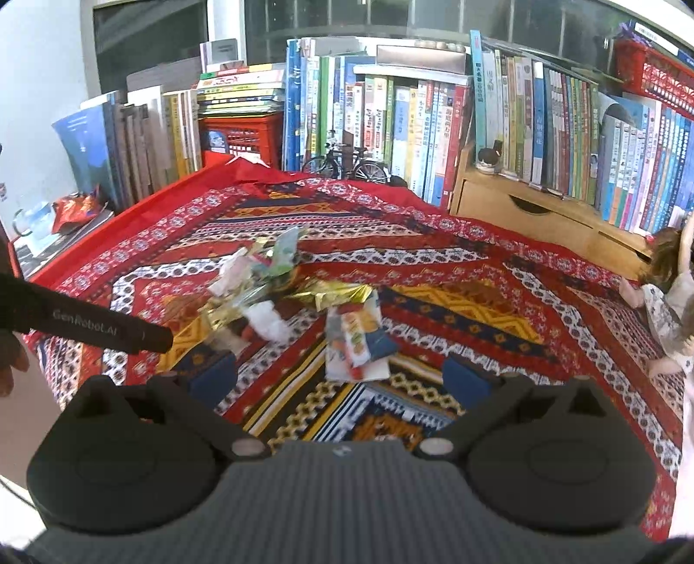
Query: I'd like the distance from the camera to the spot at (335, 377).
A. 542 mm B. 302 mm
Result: B.
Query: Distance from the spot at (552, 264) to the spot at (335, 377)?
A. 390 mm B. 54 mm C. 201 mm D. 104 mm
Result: A.
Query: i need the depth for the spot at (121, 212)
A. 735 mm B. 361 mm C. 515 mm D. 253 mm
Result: C.
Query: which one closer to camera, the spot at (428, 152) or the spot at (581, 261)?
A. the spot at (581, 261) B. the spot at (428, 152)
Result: A.
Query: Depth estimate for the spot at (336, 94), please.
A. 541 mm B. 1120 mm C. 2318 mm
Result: A.
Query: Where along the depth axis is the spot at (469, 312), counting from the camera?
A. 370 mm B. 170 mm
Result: A.
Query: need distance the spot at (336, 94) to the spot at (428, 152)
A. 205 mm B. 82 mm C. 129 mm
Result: A.
